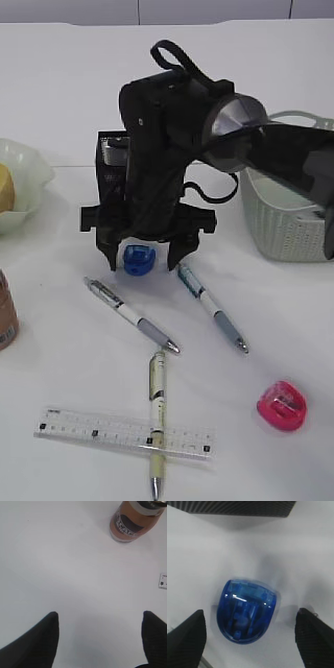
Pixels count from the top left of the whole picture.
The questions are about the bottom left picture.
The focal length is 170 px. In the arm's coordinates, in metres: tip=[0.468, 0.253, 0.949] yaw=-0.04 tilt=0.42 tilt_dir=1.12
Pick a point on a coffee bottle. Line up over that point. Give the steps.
Coffee bottle: at (133, 519)
Where the gripper would land: (80, 598)
Gap right in the picture ≈ 0.061 m
Gap up in the picture ≈ 0.111 m
Picture right, in the arm's axes = (cos(yaw), sin(yaw)) = (cos(-0.04), sin(-0.04)) = (0.999, -0.040)
Picture up, in the arm's axes = (-sin(yaw), cos(yaw)) = (0.040, 0.999)
Move = gap right × picture right + gap up × picture up = 0.061 × (0.999, -0.040) + 0.111 × (0.040, 0.999) = (0.065, 0.108) m
Target = tip + move = (0.468, 0.253) + (0.065, 0.108) = (0.533, 0.361) m
Distance to move = √(0.065² + 0.108²) = 0.126 m
Lined up before moving (within 0.02 m)? 0.126 ≥ 0.02, so no
